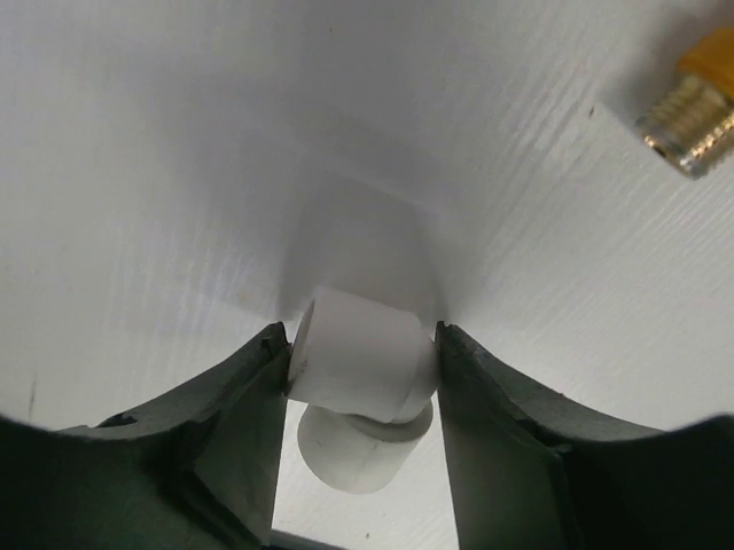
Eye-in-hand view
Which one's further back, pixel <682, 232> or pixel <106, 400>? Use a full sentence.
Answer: Of pixel <682, 232> and pixel <106, 400>, the more distant from the viewpoint is pixel <106, 400>.
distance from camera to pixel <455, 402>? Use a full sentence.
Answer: The scene depth at pixel <455, 402> is 11.7 cm.
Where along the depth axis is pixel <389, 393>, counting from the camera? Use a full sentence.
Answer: Relative to the camera, pixel <389, 393> sits at a depth of 12.4 cm.
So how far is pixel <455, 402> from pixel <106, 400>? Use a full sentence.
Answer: A straight line from pixel <455, 402> to pixel <106, 400> would be 14.7 cm long.
